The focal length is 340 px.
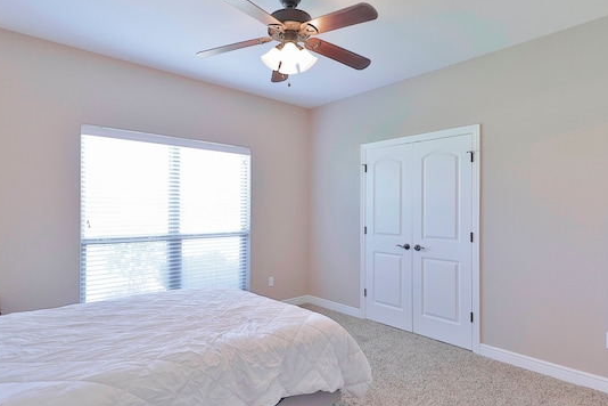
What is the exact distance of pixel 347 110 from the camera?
14.8 ft

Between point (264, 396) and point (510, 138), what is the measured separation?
2.93m

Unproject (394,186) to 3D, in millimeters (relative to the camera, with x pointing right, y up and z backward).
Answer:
(1037, 189, -3999)

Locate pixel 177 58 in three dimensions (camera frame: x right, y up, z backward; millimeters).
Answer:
(-1221, 1381, -3273)

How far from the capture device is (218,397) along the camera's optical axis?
1.58 metres

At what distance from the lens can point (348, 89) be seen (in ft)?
13.8

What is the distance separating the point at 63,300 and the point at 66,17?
233cm

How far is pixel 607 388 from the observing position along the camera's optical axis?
2.60m

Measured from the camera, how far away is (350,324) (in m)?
4.06

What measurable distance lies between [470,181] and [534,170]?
20.7 inches

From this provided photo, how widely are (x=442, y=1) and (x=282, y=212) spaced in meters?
3.00

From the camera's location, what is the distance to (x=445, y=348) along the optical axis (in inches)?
133

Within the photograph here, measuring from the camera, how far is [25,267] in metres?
2.82

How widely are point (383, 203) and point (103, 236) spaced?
2.99 m

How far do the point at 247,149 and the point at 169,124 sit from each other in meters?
0.99

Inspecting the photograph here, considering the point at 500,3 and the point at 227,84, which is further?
the point at 227,84

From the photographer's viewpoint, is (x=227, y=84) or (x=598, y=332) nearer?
(x=598, y=332)

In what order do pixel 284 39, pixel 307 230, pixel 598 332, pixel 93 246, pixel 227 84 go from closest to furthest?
pixel 284 39, pixel 598 332, pixel 93 246, pixel 227 84, pixel 307 230

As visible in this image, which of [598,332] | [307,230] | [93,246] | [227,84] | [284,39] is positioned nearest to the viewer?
[284,39]

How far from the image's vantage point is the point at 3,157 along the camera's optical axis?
2.73 meters

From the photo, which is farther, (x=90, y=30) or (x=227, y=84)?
(x=227, y=84)

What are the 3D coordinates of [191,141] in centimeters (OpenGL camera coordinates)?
(-125, 68, -379)

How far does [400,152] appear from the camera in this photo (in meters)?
3.94
